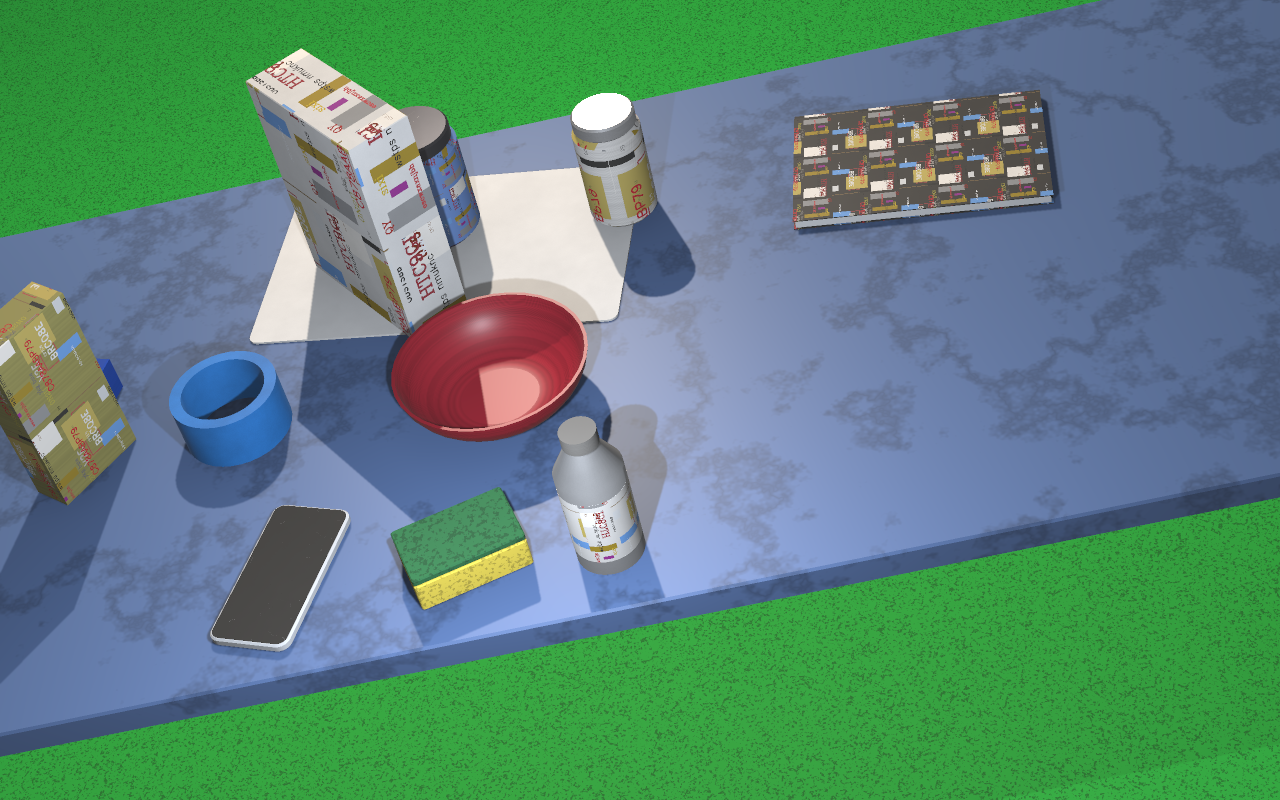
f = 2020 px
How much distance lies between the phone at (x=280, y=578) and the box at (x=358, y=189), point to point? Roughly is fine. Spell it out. one foot
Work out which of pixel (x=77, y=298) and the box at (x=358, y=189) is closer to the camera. the box at (x=358, y=189)
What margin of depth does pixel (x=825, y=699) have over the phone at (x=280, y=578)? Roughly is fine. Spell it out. three feet
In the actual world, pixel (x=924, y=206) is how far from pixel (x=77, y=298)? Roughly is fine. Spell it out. three feet
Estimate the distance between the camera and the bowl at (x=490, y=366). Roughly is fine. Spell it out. six feet
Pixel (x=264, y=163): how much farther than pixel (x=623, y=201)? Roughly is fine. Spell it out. six feet
